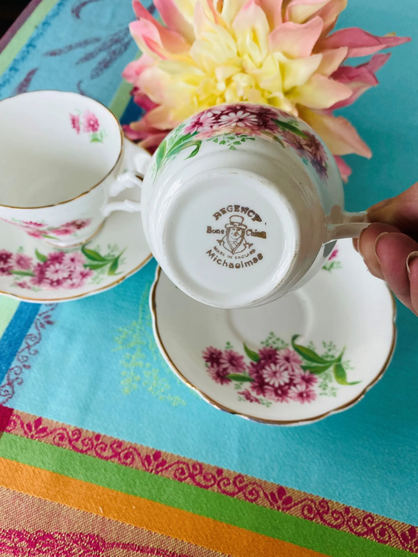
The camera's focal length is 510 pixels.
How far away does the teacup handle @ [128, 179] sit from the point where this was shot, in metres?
about 0.281 metres
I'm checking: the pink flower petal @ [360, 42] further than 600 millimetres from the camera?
no
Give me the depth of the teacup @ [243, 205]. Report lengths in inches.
about 7.9 inches
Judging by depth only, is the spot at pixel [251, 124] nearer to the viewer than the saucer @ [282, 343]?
yes
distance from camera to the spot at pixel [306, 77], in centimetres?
about 25.7 centimetres
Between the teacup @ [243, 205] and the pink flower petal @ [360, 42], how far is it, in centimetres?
about 12.9 centimetres
